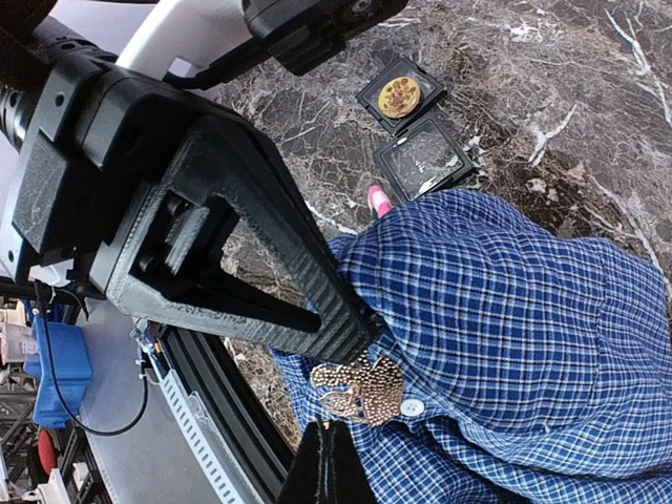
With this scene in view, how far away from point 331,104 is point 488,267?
12.20 inches

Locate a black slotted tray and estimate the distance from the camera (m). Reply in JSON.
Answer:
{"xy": [426, 156], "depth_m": 0.292}

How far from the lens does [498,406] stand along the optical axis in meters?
0.109

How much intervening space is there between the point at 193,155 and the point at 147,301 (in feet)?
0.151

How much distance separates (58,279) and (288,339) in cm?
41.5

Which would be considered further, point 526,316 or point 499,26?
point 499,26

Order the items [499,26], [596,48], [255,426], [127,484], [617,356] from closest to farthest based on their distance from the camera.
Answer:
[617,356] → [596,48] → [499,26] → [255,426] → [127,484]

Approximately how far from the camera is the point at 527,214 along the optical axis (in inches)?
9.75

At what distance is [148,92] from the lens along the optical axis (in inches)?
2.67

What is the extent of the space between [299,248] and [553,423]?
121 mm

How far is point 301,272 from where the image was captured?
0.099m

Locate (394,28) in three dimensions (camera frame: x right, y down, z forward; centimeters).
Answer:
(7.6, -25.0, 34.4)

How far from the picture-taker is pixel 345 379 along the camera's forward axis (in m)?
0.111

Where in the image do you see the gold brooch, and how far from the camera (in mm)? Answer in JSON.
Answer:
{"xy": [363, 387], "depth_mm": 112}

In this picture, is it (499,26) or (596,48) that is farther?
(499,26)

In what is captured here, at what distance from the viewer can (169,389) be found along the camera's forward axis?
444 millimetres

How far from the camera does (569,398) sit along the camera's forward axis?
0.112 m

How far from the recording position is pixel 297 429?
327mm

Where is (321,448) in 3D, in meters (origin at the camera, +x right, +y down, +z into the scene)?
(-0.001, 0.046, 0.076)
